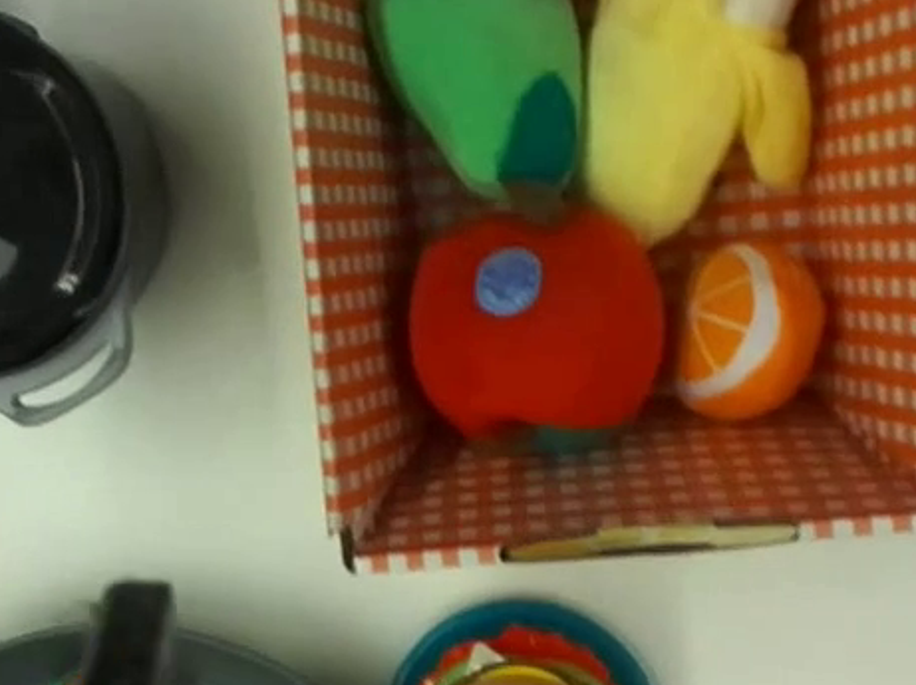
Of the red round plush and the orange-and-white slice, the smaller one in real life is the orange-and-white slice.
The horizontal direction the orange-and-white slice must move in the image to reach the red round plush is left.
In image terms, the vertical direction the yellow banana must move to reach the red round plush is down.
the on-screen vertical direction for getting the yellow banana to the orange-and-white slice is down
